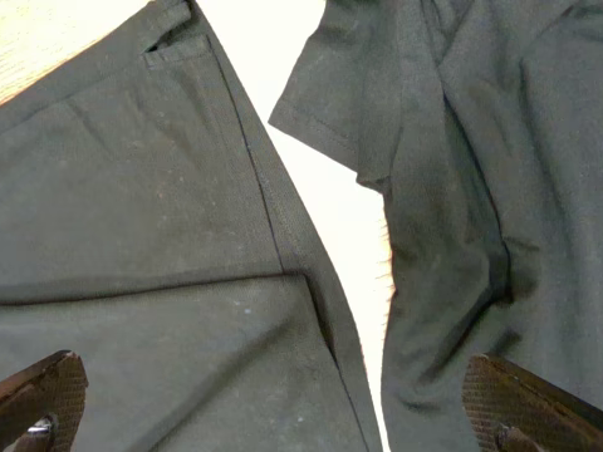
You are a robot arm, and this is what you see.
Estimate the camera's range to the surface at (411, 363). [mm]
About 268 millimetres

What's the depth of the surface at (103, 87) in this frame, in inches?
About 10.9 inches

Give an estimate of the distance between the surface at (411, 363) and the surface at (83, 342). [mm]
About 249 millimetres

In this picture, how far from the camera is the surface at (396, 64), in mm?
About 230 millimetres

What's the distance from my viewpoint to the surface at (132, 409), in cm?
About 31.5 centimetres

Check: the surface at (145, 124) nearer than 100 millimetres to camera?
No

